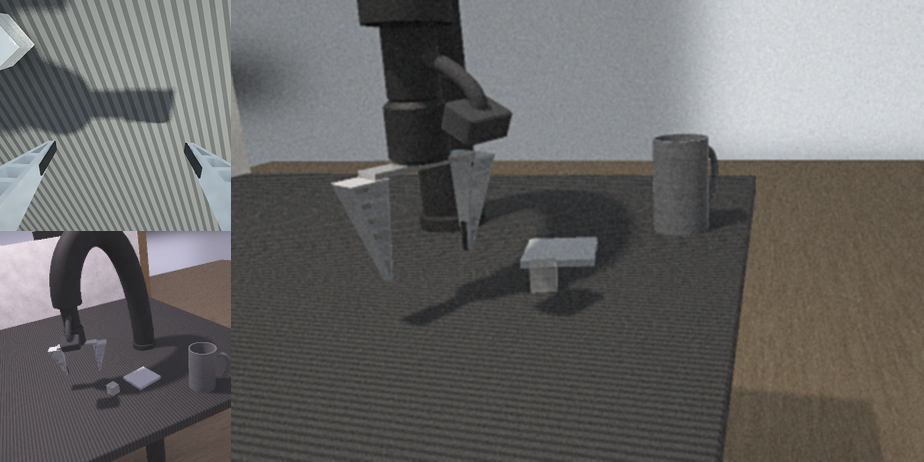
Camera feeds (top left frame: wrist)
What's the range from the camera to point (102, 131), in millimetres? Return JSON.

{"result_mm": 182}

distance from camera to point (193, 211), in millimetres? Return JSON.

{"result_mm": 218}

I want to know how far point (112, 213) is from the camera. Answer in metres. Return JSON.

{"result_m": 0.221}

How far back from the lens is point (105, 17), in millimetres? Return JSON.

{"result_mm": 148}

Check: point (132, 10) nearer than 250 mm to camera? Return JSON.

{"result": true}

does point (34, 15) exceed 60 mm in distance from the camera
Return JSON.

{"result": true}

